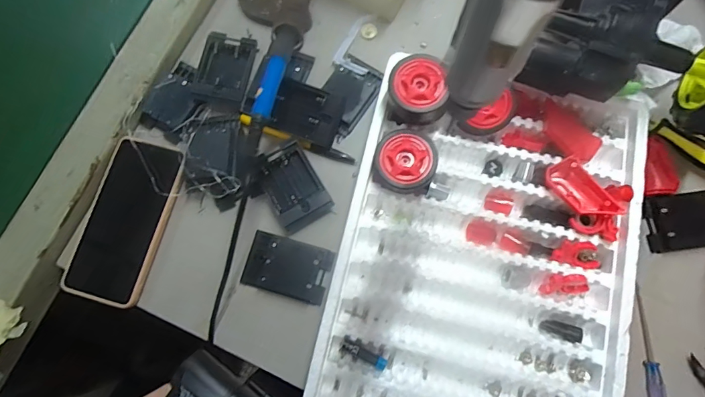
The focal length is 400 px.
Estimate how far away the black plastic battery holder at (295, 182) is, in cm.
40.3
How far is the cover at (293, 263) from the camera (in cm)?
38.7
